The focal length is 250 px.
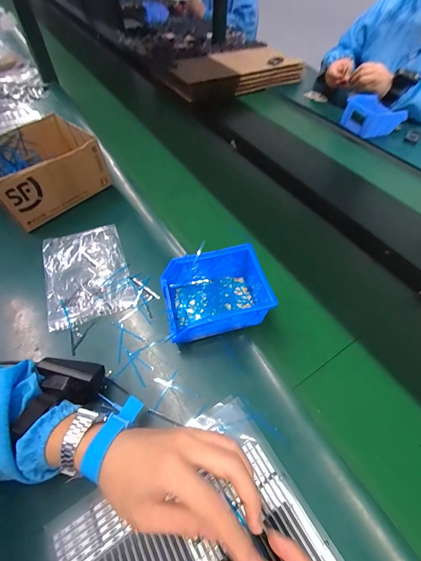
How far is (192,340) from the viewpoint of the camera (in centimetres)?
36.2

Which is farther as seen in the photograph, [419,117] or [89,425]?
[419,117]

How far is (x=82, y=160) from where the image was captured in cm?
48.2

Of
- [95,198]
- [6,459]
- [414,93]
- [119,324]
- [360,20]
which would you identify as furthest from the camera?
[360,20]

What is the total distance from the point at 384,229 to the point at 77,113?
1.19m

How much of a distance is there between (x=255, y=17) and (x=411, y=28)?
978 mm

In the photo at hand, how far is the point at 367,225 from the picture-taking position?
100.6 cm

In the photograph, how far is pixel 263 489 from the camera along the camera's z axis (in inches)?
10.75

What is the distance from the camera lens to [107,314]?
1.286 ft

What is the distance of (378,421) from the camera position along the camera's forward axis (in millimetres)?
331

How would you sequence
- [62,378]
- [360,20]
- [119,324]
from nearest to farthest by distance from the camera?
[62,378] < [119,324] < [360,20]

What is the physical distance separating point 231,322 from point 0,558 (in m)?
0.33

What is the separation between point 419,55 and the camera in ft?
2.77

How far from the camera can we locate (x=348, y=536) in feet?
0.84

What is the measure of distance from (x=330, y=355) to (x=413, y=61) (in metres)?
1.10

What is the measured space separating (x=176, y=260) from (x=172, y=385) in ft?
0.55

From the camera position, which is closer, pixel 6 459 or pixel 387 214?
pixel 6 459

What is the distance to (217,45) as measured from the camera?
110.9cm

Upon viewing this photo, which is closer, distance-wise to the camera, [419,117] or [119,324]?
[119,324]

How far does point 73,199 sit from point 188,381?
427 millimetres

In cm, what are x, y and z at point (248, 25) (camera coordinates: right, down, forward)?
(20.6, -139.9, 139.5)

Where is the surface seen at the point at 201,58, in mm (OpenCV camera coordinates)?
(-35, -843, 966)

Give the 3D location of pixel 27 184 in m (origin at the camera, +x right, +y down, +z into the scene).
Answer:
(-0.312, -0.165, 0.435)
